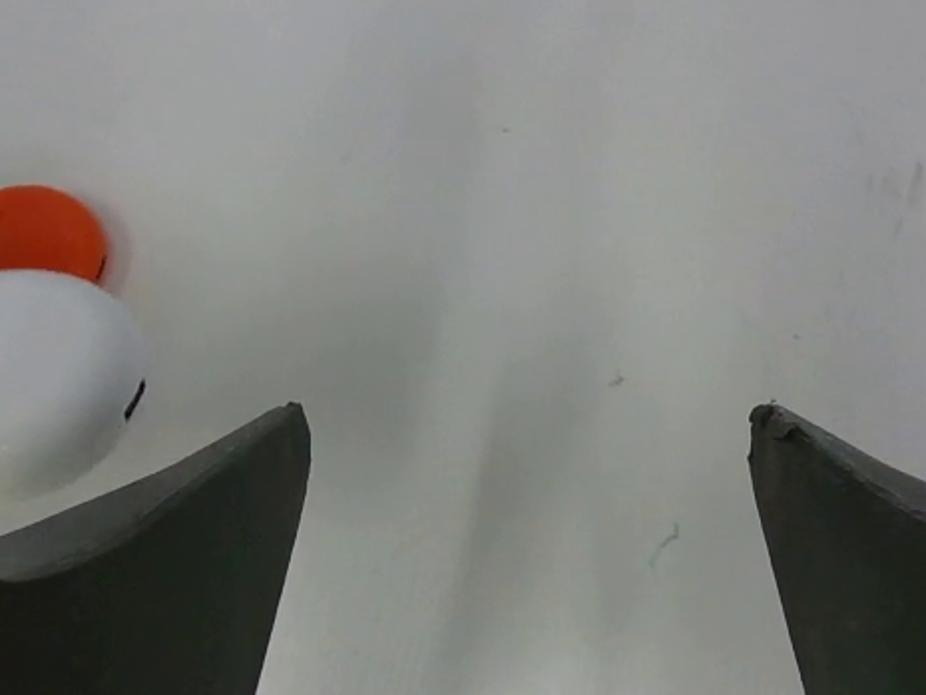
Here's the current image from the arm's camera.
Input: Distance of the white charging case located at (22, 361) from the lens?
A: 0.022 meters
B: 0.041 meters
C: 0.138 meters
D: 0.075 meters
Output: C
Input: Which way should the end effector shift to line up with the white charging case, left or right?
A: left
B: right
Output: A
